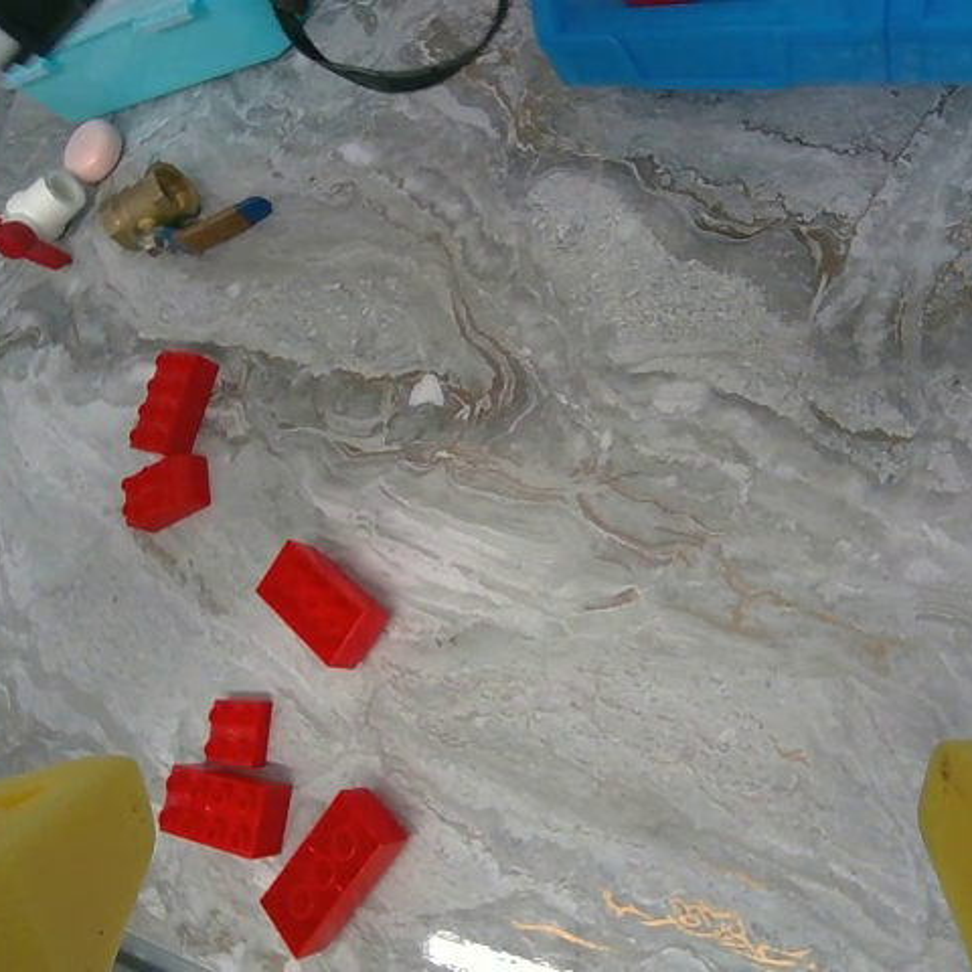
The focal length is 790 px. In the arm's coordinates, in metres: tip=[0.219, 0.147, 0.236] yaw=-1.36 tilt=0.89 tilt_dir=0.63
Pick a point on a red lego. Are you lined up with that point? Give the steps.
Red lego: at (355, 841)
Spot straight below the gripper: (818, 771)
Offset right in the image ≈ -0.186 m
Offset up in the image ≈ -0.025 m
Image right, in the arm's axes = (cos(yaw), sin(yaw)) = (cos(-1.36), sin(-1.36)) = (0.209, -0.978)
Image up, in the arm's axes = (-sin(yaw), cos(yaw)) = (0.978, 0.209)
Move = offset right × image right + offset up × image up = -0.186 × (0.209, -0.978) + (-0.025) × (0.978, 0.209) = (-0.063, 0.177) m
New position = tip + move = (0.219, 0.147) + (-0.063, 0.177) = (0.156, 0.324) m
Length of the move = √((-0.063)² + 0.177²) = 0.188 m
Lined up (within 0.02 m)? 0.188 ≥ 0.02, so no
